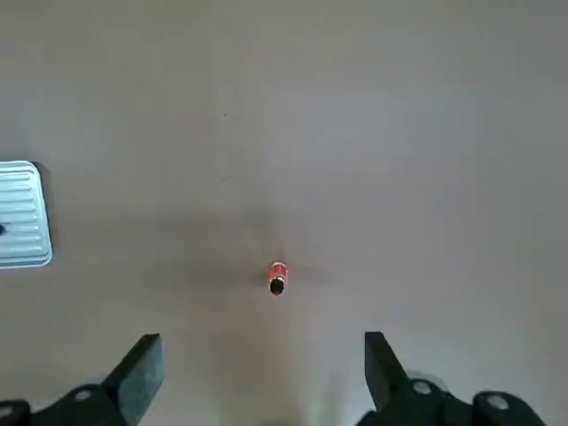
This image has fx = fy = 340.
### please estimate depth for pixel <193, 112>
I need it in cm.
61.6

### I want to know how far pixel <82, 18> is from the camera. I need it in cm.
59.6

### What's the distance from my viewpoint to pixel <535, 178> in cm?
62.1

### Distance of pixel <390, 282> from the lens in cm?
65.5

